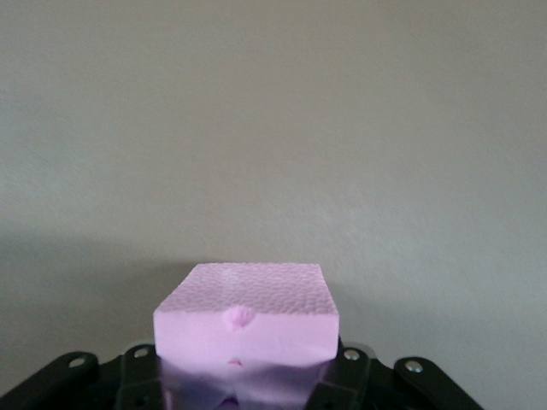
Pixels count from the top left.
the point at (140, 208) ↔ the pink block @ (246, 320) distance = 13.2cm
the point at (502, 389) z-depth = 25.0cm
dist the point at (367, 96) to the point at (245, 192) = 11.9cm
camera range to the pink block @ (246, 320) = 10.5cm
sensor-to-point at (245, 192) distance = 22.3cm
